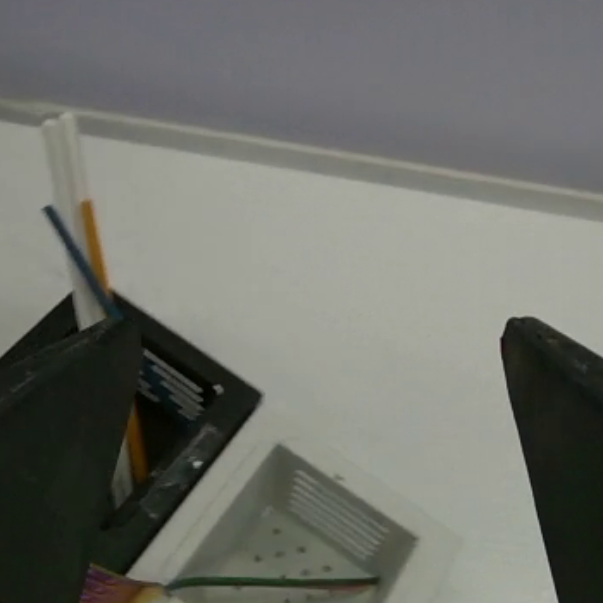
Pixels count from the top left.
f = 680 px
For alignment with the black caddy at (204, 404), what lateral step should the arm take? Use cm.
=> Left: 6.2 centimeters
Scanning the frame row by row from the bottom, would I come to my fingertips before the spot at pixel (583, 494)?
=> No
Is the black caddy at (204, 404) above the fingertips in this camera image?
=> No
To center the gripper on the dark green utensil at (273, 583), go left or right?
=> Left
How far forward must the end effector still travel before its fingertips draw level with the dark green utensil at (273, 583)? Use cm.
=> About 0.6 centimeters
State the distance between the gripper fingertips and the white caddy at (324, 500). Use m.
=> About 0.196 meters
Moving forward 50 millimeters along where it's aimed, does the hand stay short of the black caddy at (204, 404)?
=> Yes
